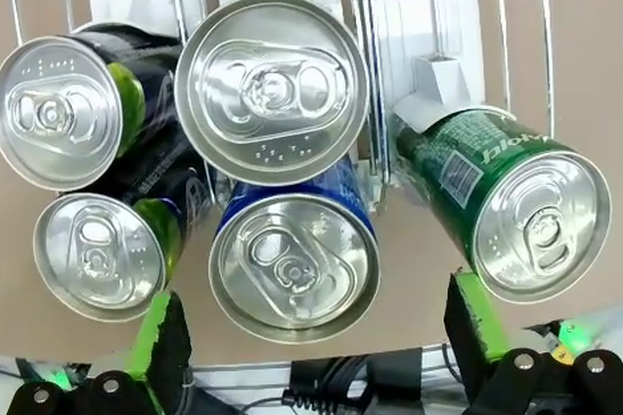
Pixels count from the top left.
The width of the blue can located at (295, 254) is 5.0 centimeters.
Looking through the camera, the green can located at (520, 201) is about 12.7 centimeters away.
